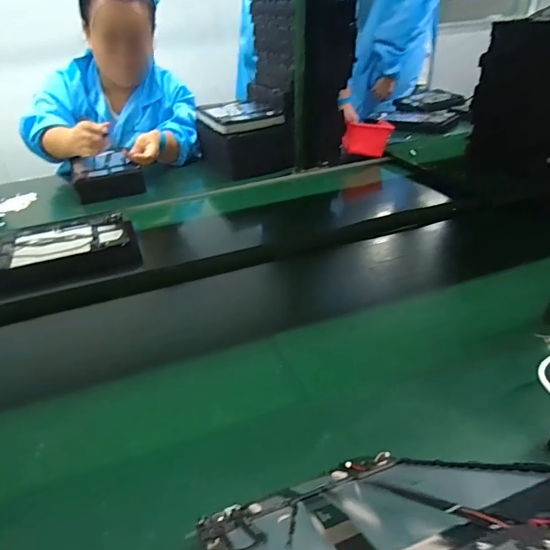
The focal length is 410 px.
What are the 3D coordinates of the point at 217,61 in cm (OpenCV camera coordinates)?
(-31.9, -111.9, 230.0)

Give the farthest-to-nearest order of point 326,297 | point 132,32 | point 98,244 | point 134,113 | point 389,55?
point 389,55 > point 326,297 > point 134,113 > point 132,32 > point 98,244

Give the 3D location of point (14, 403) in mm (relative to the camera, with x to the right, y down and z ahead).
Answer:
(-424, 208, 607)

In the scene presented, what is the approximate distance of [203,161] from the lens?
3.982ft

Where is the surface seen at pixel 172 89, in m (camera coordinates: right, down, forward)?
(-0.280, -0.491, 1.138)

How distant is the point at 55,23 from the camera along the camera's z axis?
6.958ft

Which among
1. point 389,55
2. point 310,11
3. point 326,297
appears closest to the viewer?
point 310,11

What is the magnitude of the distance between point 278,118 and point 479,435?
2.702 feet

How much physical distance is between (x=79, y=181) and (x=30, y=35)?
5.839ft

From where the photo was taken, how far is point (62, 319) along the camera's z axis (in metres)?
0.771

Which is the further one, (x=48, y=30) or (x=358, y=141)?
(x=48, y=30)

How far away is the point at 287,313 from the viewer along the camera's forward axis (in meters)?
1.265

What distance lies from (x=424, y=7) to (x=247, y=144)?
4.563 ft

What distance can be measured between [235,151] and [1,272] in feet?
1.882

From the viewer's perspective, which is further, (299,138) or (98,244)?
(299,138)

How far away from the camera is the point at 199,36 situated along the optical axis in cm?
222.7

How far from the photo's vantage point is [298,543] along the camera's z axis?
0.181 m

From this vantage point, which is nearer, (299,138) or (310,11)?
(310,11)

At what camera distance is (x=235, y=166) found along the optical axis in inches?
39.45

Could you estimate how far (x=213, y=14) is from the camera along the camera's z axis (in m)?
2.156

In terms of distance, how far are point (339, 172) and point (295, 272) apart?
0.306 meters

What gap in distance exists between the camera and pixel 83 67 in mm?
1071

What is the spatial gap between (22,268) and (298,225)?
2.459ft
